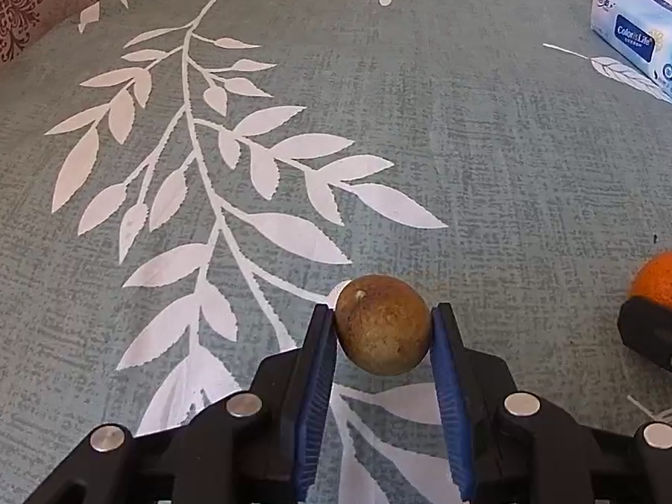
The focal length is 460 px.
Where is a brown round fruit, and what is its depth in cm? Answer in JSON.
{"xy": [382, 323], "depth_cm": 10.9}
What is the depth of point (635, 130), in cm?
24.6
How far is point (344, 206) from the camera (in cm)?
19.2
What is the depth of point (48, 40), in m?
0.27
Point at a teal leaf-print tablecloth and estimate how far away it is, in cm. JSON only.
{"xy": [312, 81], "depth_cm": 25.2}
